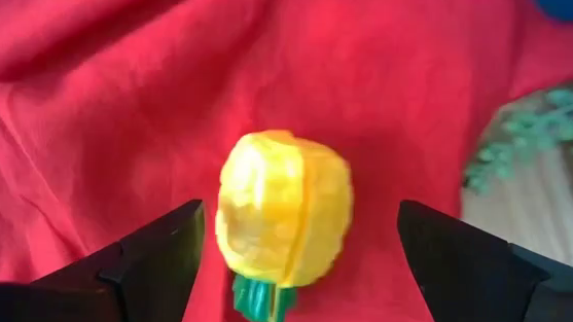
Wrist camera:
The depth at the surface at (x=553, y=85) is 14 centimetres.
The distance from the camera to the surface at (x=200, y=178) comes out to 14 centimetres.
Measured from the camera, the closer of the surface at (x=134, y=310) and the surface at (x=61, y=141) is the surface at (x=134, y=310).
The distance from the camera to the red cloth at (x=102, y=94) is 12 centimetres.
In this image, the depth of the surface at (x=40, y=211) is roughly 13 centimetres.
